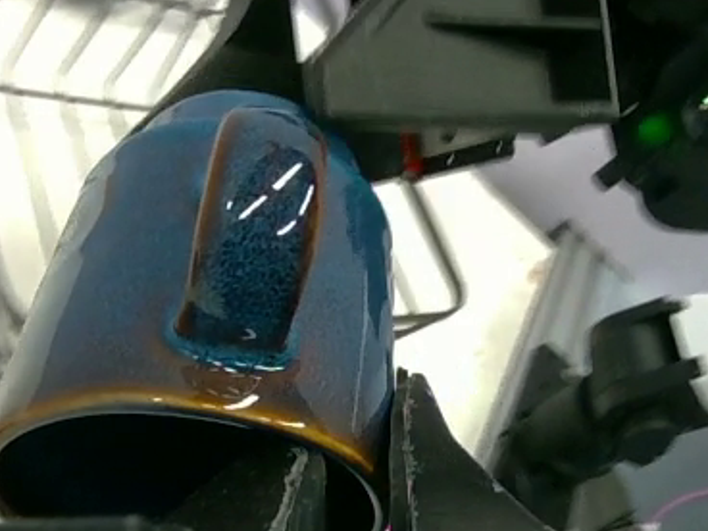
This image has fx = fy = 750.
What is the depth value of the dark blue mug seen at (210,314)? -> The camera sees the dark blue mug seen at (210,314) at a depth of 10.8 cm.
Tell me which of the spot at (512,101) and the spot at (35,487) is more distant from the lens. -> From the camera's viewpoint, the farther of the spot at (512,101) and the spot at (35,487) is the spot at (512,101).
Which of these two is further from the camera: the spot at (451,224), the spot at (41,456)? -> Of the two, the spot at (451,224) and the spot at (41,456), the farther is the spot at (451,224).
